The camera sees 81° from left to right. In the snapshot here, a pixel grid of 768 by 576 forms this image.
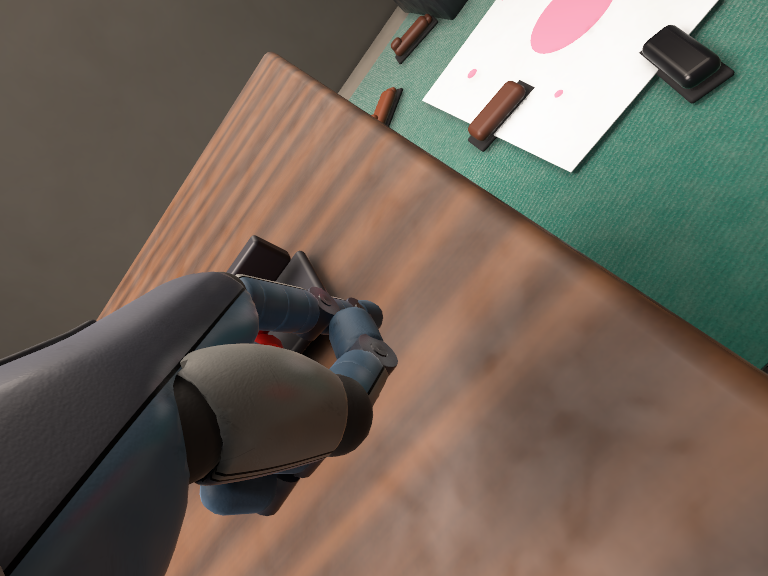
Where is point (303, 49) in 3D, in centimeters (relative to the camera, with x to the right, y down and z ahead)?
(-36.0, -106.5, 202.0)

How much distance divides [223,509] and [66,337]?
2.15 inches

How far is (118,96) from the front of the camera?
1.836 metres

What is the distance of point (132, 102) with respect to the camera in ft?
6.124

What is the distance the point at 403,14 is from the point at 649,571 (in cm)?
228.5

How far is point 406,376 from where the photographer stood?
0.730 feet

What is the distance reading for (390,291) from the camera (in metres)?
0.254

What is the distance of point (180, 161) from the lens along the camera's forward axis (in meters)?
2.062

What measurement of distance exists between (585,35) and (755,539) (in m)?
1.344

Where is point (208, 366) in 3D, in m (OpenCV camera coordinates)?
(-0.030, 0.014, 0.078)

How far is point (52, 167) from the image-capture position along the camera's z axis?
73.83 inches

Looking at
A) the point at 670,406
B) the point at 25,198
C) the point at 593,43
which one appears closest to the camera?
the point at 670,406

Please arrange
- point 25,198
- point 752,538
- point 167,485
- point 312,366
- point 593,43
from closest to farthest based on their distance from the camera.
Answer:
point 167,485
point 312,366
point 752,538
point 593,43
point 25,198

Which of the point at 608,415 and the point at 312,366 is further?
the point at 608,415

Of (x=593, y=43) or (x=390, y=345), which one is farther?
(x=593, y=43)

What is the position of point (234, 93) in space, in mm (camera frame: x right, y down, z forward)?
(-662, -861, 2002)

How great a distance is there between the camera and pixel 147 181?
2.051 m

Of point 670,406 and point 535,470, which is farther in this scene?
point 535,470

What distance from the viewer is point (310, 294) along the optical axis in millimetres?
146

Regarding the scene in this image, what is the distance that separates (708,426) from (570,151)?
1059 millimetres

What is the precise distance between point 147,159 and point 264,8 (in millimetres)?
818

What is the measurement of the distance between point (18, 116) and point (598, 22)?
6.700ft

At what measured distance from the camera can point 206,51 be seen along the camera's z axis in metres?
1.876
